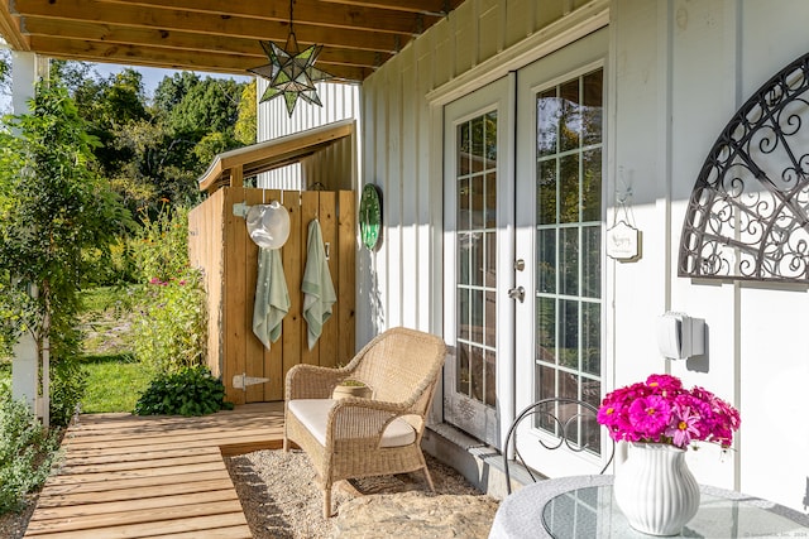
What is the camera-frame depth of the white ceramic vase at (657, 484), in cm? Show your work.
Edge pixels: (657, 444), (657, 536)
Real size across the line of sight ≈ 23.1 cm
Apparent size = 536 − 444 = 92 px
Focal length ≈ 660 px
Distance from the camera = focal length × real size / apparent size = 660 × 23.1 / 92 = 165.7 cm
